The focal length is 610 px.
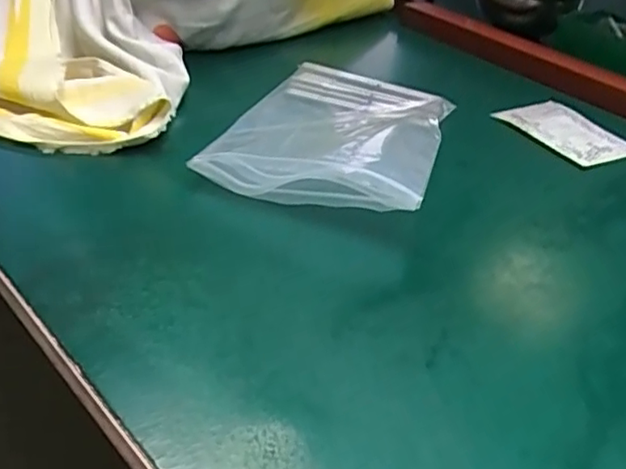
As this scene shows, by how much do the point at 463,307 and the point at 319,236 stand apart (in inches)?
3.92

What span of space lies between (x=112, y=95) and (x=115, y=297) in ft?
0.66

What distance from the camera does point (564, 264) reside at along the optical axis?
0.39 m

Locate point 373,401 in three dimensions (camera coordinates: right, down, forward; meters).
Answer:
(0.028, 0.078, 0.285)

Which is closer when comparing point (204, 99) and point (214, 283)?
point (214, 283)

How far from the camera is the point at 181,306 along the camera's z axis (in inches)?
12.47

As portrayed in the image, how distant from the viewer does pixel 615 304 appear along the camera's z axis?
0.37m

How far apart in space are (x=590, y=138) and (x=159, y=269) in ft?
1.31

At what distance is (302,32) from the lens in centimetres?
64.8

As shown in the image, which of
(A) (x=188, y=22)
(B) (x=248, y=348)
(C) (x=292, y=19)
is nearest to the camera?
(B) (x=248, y=348)

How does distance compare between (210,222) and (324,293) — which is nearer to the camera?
(324,293)

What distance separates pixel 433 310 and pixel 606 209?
0.19 m

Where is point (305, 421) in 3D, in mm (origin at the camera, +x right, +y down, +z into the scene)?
(-3, 84, 271)

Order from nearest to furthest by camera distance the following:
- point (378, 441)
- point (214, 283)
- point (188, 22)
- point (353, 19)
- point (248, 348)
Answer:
point (378, 441) < point (248, 348) < point (214, 283) < point (188, 22) < point (353, 19)

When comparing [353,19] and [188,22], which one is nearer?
[188,22]

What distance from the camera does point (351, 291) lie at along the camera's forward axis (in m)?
0.35

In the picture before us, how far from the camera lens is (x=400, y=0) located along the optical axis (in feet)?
2.43

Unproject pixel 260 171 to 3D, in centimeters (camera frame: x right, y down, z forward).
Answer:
(-3.4, -4.2, 40.1)

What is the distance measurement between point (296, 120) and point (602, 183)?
24.5cm

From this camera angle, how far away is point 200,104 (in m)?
0.67

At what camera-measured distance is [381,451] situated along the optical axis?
264 mm

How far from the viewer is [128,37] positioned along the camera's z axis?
0.52m

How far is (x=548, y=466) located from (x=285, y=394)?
0.12 metres
